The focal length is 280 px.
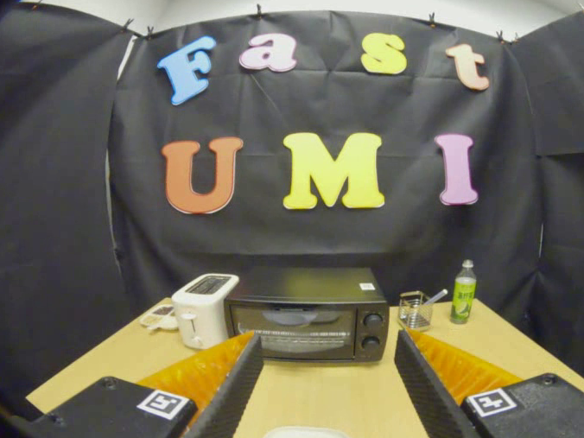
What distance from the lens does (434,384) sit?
0.251 ft

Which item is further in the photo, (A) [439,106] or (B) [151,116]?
(B) [151,116]

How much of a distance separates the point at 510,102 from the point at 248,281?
128.9cm

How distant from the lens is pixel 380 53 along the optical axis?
3.141 feet

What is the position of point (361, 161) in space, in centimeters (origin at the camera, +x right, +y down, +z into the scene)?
(23.8, -23.1, 95.0)

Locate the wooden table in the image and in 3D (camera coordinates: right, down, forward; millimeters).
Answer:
[323, 403], at (40, 353, 375)

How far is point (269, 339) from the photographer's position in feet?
1.695

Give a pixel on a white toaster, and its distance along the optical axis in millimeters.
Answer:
[202,309], 547 millimeters

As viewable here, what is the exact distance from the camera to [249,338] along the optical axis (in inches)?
5.48

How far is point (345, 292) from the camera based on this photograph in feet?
1.800

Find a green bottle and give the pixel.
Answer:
(464, 292)

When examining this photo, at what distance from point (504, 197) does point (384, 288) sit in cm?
62.8

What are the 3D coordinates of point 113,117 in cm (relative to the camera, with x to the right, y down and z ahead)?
(-79.1, -50.1, 97.4)

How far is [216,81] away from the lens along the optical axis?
3.338 feet

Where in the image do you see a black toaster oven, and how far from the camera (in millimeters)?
(308, 314), 502 millimeters

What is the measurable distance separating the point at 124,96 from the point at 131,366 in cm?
120.3

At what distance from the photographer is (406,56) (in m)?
0.944

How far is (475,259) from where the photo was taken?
88.5 centimetres

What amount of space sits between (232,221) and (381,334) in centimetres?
65.2

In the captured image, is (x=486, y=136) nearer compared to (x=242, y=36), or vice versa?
(x=486, y=136)

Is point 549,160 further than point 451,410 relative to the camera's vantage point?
Yes

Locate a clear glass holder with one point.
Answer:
[414, 310]

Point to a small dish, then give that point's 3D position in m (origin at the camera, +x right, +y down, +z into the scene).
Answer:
(158, 317), at (-0.389, 0.311, 0.697)
